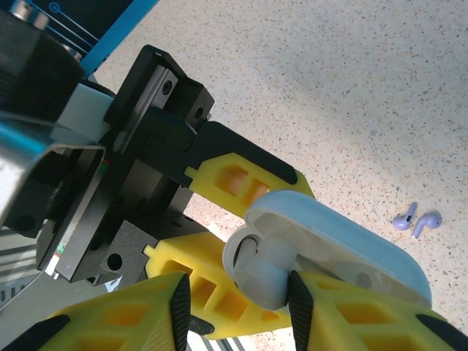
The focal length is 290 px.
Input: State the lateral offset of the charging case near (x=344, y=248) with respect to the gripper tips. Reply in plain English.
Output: Lining my fingers up with the charging case near (x=344, y=248) takes a sideways move of 2.9 cm to the right.
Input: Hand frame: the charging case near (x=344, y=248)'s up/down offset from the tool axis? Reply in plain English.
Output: The gripper-frame vertical offset from the gripper line to the charging case near (x=344, y=248) comes out to 1.9 cm up.
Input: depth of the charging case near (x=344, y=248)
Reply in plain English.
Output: From where the picture was taken, the charging case near (x=344, y=248) is about 8.0 cm away.
